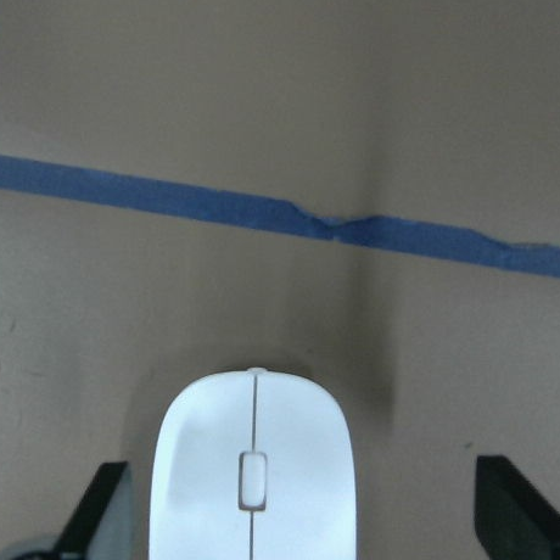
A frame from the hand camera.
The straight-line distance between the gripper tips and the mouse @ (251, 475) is 1.5 cm.
